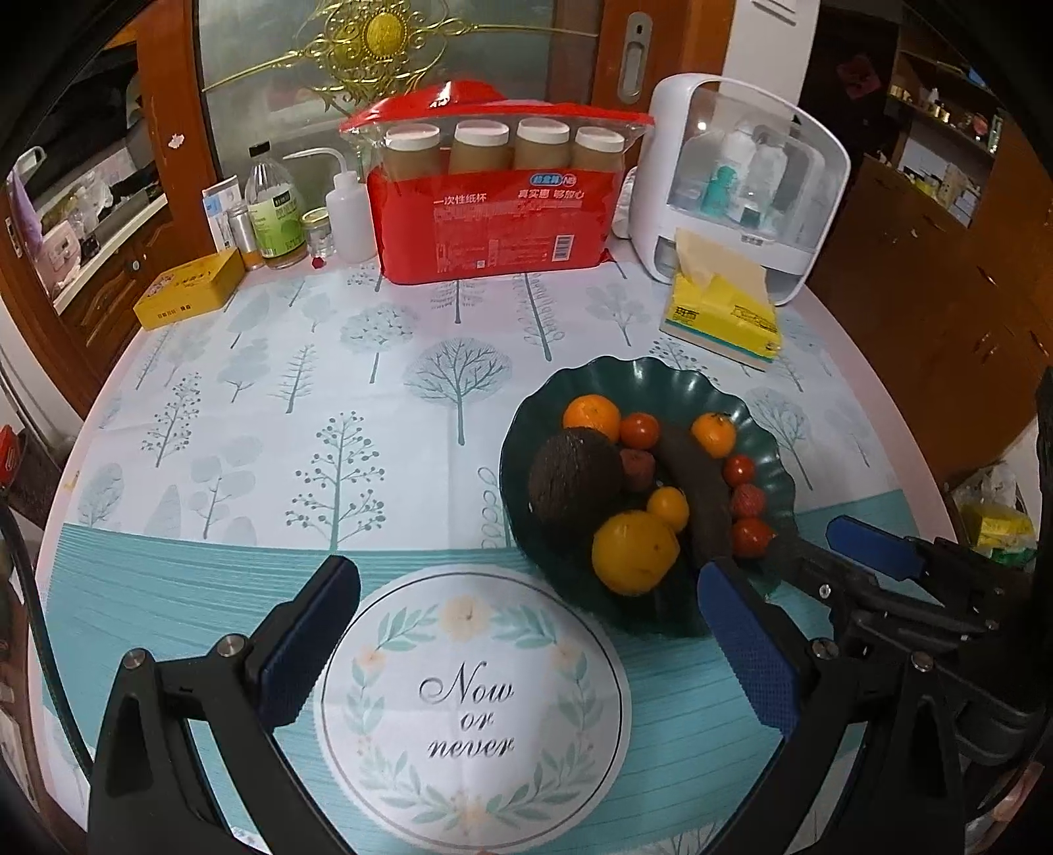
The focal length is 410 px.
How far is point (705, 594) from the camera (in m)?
0.10
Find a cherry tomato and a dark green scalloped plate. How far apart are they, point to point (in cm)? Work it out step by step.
Cherry tomato: at (642, 429), depth: about 28.5 cm
Dark green scalloped plate: at (645, 384), depth: about 34.9 cm
Offset in the image plane: about 4.9 cm
Depth offset = 34.9 - 28.5 = 6.4 cm
Total distance = sqrt(offset in the image plane^2 + depth offset^2) = sqrt(4.9^2 + 6.4^2) = 8.1 cm
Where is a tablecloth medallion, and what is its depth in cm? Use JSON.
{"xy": [473, 711], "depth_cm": 20.9}
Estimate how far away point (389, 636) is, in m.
0.23
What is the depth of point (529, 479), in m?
0.26
